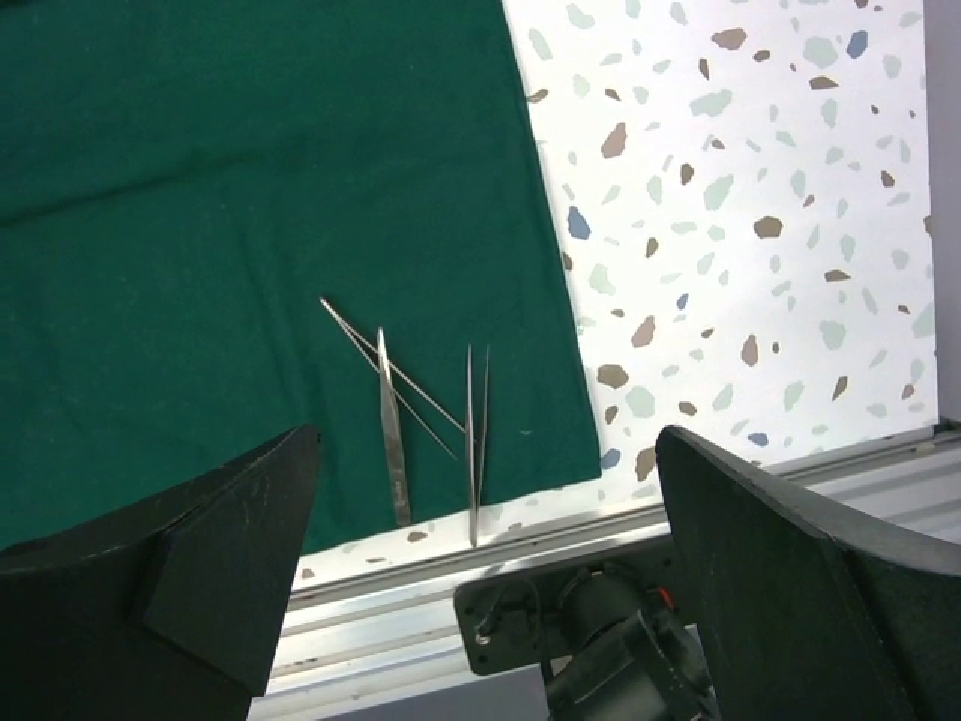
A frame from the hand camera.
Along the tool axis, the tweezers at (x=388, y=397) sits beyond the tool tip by 14 centimeters.
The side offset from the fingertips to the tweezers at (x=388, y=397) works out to 6 centimeters to the left.
